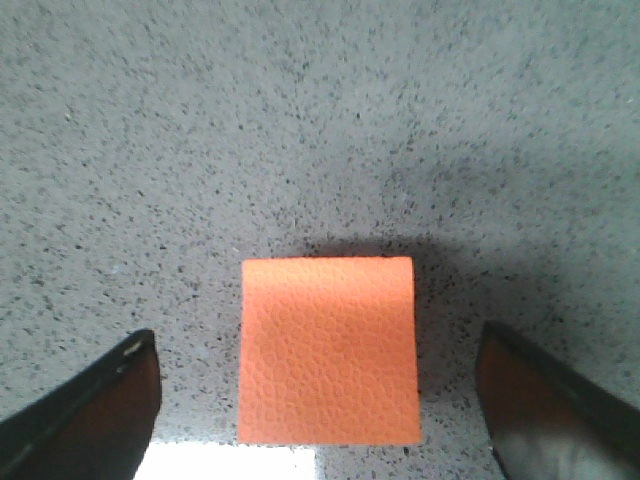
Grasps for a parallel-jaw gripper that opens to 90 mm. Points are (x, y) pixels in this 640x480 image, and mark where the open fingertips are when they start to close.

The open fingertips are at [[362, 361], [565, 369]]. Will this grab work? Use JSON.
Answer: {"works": false, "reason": "finger_hits_object"}

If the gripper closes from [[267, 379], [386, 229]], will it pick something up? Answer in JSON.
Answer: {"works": false, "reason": "finger_hits_object"}

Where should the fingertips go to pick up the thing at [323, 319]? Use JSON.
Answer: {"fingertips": [[226, 347], [434, 346]]}

